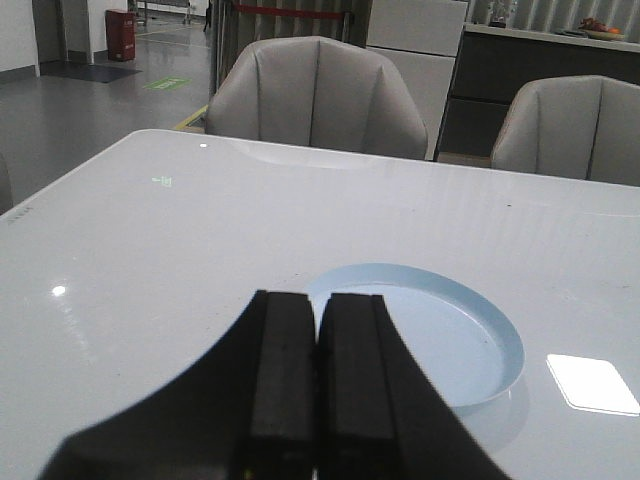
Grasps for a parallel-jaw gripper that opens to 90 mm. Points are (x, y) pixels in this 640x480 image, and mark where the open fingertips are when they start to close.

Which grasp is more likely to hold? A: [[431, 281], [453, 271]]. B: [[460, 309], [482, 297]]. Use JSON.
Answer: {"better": "B", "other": "finger_hits_object"}

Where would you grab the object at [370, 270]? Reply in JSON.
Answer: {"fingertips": [[504, 368], [530, 383]]}

